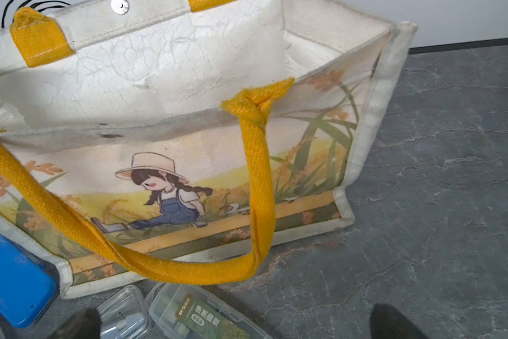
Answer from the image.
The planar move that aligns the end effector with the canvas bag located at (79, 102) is 14cm left and 0cm up.
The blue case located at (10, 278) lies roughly 35cm from the fingertips.
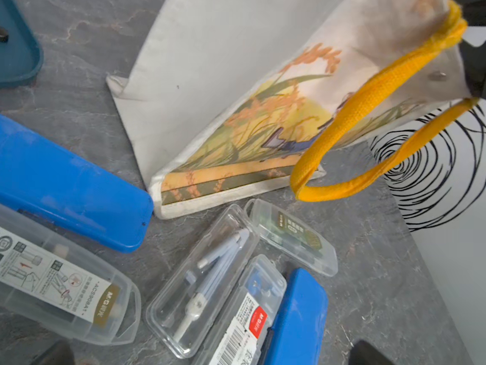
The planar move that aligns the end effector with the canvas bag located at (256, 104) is 3cm right and 5cm up.
